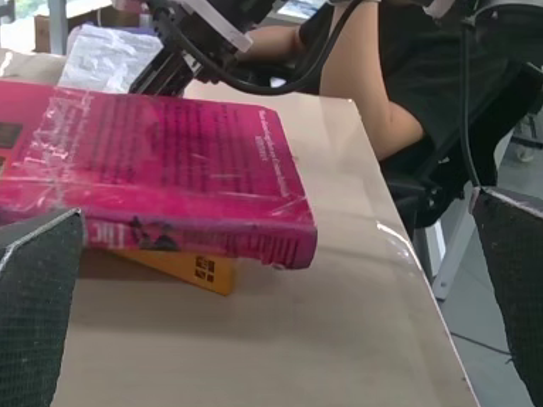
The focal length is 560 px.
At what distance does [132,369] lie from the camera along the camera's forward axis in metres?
0.262

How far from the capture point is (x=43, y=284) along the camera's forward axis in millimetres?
80

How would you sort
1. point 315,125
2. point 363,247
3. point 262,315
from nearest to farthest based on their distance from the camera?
1. point 262,315
2. point 363,247
3. point 315,125

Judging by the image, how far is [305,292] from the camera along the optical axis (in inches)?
13.52

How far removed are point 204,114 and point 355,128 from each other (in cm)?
24.3

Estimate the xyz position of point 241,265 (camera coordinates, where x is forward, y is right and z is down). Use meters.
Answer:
(0.356, -0.019, 0.039)

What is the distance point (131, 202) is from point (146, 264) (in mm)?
51

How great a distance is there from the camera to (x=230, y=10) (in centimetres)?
40.0

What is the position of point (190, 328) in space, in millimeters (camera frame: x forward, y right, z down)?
(296, -43, 66)

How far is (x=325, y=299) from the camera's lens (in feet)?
1.118

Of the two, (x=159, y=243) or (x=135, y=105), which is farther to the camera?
(x=135, y=105)

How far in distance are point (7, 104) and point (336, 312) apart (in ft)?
0.861

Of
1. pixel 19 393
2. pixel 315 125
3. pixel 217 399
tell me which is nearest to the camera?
pixel 19 393

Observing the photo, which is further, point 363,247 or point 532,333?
point 363,247

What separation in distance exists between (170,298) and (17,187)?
104 mm

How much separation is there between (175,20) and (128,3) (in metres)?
0.034

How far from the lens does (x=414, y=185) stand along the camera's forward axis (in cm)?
86.9

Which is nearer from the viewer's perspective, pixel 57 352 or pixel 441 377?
pixel 57 352

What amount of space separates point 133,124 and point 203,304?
0.144 metres

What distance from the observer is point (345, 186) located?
48.0cm

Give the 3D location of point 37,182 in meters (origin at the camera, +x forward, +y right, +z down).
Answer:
(0.306, -0.131, -0.012)

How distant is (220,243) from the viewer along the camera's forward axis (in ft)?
1.001

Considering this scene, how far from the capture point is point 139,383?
25.5cm
